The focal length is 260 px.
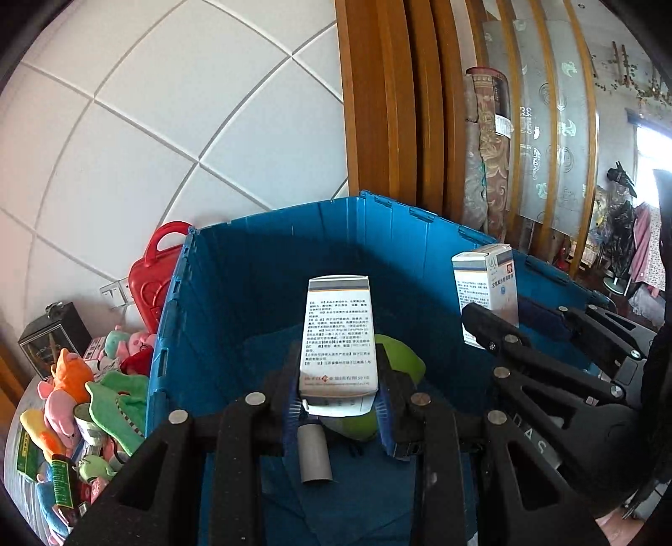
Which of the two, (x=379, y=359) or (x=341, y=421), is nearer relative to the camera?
(x=379, y=359)

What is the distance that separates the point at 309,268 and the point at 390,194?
0.38 m

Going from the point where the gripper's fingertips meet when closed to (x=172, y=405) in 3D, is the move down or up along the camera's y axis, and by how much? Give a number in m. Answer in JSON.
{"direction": "down", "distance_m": 0.040}

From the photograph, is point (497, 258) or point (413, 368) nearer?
point (497, 258)

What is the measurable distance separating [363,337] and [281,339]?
0.51m

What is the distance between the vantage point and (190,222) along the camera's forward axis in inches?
24.13

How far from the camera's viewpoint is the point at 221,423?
2.50 inches

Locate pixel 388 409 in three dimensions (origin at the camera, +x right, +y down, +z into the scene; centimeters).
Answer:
(1.7, 4.1, 7.7)

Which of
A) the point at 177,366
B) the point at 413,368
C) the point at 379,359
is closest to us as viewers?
the point at 379,359

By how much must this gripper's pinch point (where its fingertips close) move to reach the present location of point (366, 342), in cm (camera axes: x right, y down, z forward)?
(1.3, -1.1, -2.9)

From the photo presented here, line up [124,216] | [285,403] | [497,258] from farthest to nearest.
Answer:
1. [124,216]
2. [497,258]
3. [285,403]

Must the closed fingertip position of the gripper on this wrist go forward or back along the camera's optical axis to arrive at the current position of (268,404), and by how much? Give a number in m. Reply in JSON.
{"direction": "back", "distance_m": 0.055}

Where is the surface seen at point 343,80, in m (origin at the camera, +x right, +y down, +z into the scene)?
(0.022, -0.578, 0.562)

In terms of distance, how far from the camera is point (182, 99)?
0.45 metres

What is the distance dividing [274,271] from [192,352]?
365 millimetres

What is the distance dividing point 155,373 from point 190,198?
23.59 inches

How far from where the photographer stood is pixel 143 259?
49.5cm

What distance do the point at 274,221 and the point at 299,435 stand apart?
404mm

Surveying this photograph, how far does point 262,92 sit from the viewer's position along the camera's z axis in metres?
0.54

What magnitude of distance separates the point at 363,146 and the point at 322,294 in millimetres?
659

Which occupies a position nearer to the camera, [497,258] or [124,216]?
[497,258]

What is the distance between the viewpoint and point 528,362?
8.5 centimetres

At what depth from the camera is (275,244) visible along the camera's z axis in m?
0.53

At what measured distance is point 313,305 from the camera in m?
0.11

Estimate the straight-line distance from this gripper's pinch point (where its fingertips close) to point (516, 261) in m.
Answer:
0.26

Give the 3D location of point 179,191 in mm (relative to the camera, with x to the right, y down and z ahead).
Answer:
(-414, -246, 561)

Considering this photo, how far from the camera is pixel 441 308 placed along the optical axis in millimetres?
397
